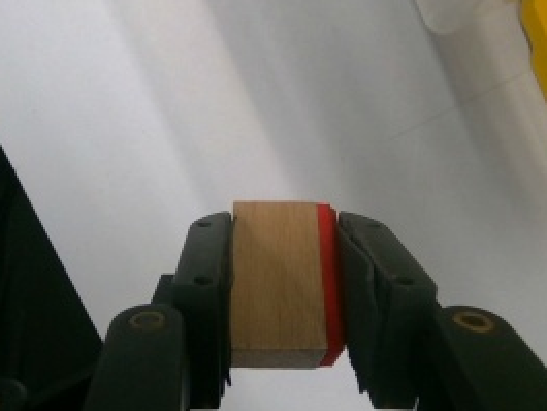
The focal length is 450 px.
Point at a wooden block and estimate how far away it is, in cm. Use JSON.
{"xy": [287, 335], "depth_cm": 7.9}
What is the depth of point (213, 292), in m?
0.068
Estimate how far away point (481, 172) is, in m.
0.252
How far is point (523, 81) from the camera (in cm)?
24.4
